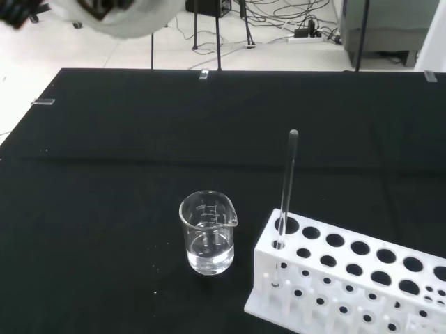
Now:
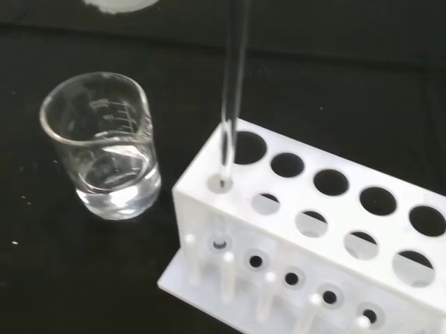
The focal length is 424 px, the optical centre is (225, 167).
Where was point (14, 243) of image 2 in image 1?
[154, 293]
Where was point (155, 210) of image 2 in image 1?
[233, 269]
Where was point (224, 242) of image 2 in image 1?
[278, 283]
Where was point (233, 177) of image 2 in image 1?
[284, 241]
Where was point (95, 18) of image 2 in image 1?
[171, 152]
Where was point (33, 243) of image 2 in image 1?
[165, 292]
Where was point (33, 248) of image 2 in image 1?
[166, 295]
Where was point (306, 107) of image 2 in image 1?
[315, 199]
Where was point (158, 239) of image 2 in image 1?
[238, 284]
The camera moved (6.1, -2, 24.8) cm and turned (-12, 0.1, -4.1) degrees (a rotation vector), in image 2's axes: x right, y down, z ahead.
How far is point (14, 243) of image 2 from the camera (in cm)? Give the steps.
Same point in image 1: (154, 293)
Lens distortion: small
Corrected for the turn = (154, 293) rotated by (12, -0.1, 4.1) degrees = (151, 196)
Disparity in x = 151 - 14 = 137 px
Pixels from centre = 151 - 225 = -74 px
Depth = (focal length × move right - pixels from centre × move ahead) / disparity = (424 × 6.1 - (-74) × 24.8) / 137 = (2586.4 - (-1835.2)) / 137 = 4421.6 / 137 = 32.3 cm
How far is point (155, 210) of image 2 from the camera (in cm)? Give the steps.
Same point in image 1: (233, 269)
Lens distortion: small
Corrected for the turn = (233, 269) rotated by (12, -0.1, 4.1) degrees = (228, 179)
Disparity in x = 228 - 155 = 73 px
Pixels from centre = 228 - 225 = 3 px
Depth = (focal length × move right - pixels from centre × move ahead) / disparity = (424 × 6.1 - 3 × 24.8) / 73 = (2586.4 - 74.4) / 73 = 2512 / 73 = 34.4 cm
